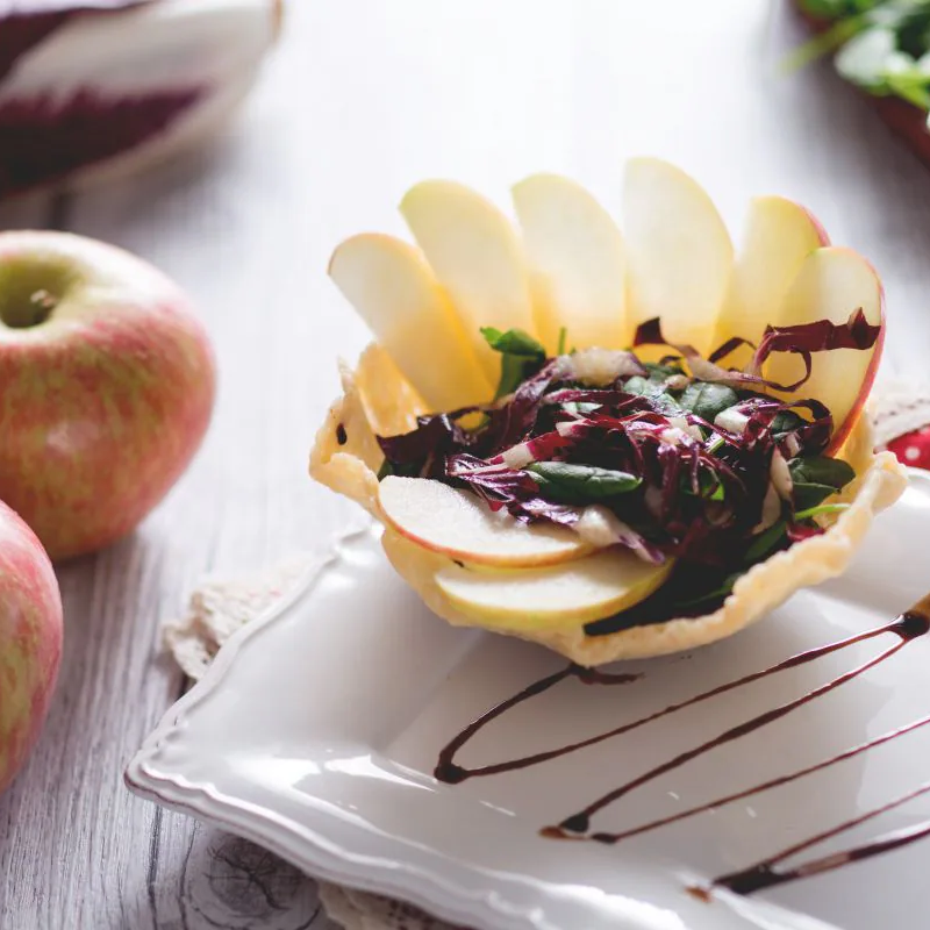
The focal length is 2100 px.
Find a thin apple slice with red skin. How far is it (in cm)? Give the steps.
Pixel: (551, 592)
Endpoints: (449, 600), (666, 578)
Size in the image = √((666 − 449)² + (600 − 578)²) = 218 px
True size ≈ 4.3 cm
Distance from the camera = focal length × true size / size in the image = 2100 × 4.3 / 218 = 41.4 cm
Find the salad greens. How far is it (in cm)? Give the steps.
Pixel: (646, 453)
Endpoints: (379, 441), (851, 470)
Size in the image = √((851 − 379)² + (470 − 441)²) = 473 px
True size ≈ 9.7 cm
Distance from the camera = focal length × true size / size in the image = 2100 × 9.7 / 473 = 43.1 cm
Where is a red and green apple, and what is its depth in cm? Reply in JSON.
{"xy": [35, 379], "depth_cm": 46.9}
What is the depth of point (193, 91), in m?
0.646
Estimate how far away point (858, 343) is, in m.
0.423
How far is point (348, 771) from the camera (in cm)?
41.4
